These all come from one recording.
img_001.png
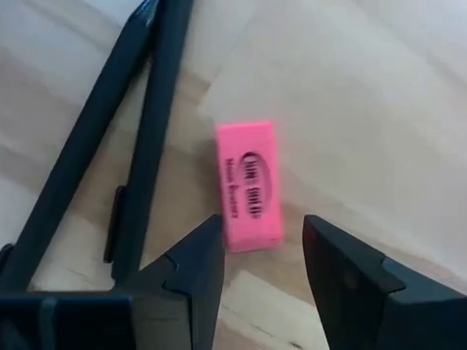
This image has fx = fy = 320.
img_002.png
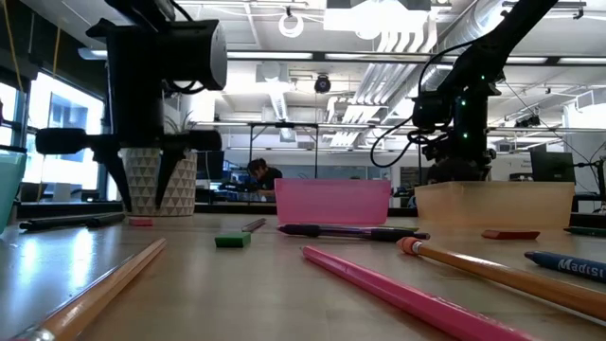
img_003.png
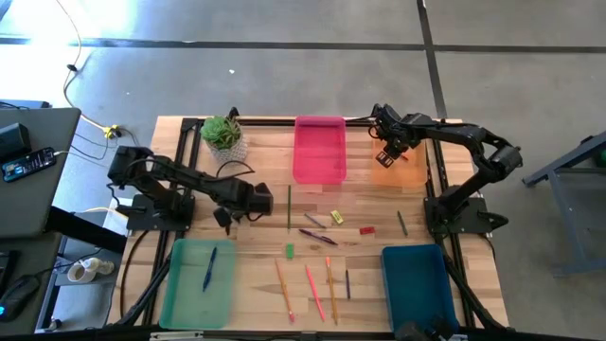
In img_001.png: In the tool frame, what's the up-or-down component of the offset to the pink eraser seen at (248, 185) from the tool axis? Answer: up 1.1cm
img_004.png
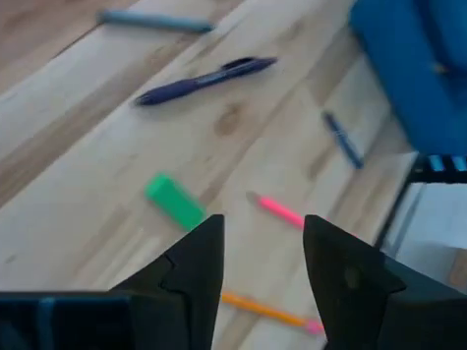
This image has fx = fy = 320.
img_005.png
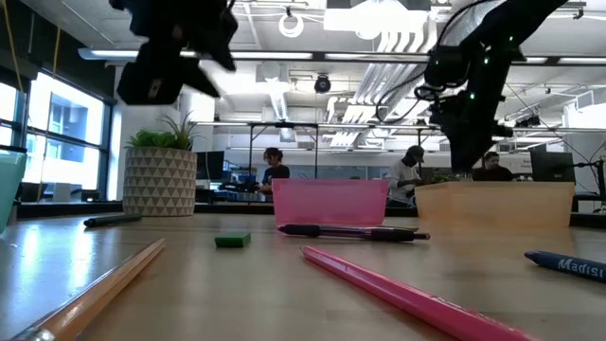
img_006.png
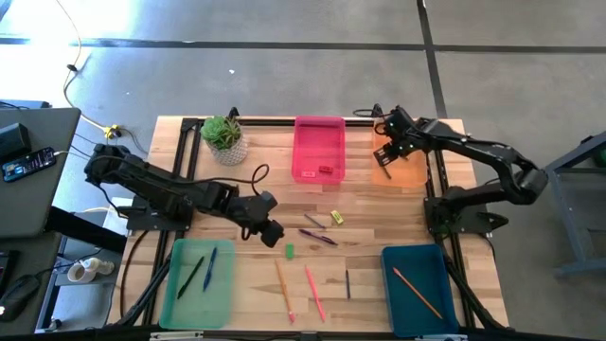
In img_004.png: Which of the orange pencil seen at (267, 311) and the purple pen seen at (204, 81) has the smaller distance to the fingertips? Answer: the purple pen
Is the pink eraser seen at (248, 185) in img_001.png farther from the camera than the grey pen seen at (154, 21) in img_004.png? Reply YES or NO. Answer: NO
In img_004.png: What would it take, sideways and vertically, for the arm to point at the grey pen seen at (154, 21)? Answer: left 7.2cm and up 8.2cm
